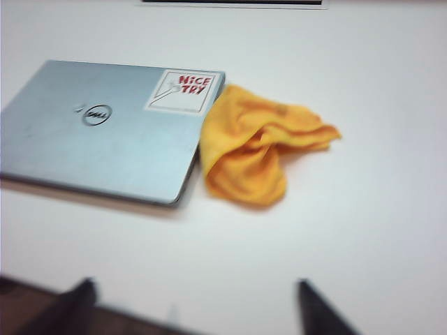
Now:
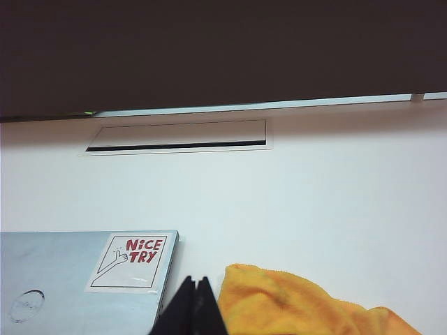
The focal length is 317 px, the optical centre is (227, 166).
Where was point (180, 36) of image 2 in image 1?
out of view
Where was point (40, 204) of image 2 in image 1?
[103, 44]
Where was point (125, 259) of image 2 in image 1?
[178, 89]
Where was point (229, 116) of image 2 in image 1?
out of view
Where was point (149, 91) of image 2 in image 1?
out of view
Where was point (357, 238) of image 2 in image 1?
[396, 94]
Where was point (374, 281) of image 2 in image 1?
[403, 129]
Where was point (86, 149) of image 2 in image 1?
[141, 1]
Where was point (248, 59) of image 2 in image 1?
out of view
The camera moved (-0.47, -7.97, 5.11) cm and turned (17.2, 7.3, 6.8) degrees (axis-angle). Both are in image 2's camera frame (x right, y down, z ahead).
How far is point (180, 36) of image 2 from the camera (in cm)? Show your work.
Same point in image 1: out of view, so can't triangulate
Depth ≈ 60.9 cm
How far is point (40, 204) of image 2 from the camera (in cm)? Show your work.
Same point in image 1: (103, 44)
Lens distortion: small
With the camera's turn undone = (103, 44) rotated by (-17.2, -7.3, -6.8) degrees = (55, 158)
Parallax in y = 158 - 204 = -46 px
Pixels from centre = 158 - 166 = -8 px
Depth = (focal length · move down - pixels from centre · move ahead) / parallax = (317 · (-7.97) - (-8) · 5.11) / (-46) = (-2526.49 - (-40.88)) / (-46) = -2485.61 / (-46) = 54.0 cm
